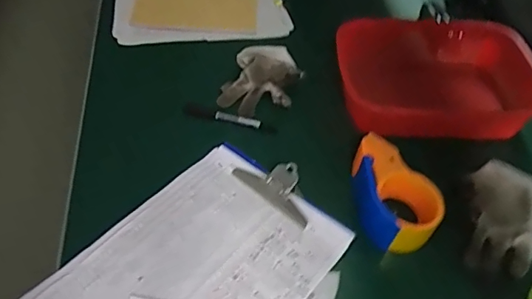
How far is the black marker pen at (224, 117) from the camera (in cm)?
70.2
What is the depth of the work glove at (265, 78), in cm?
73.9
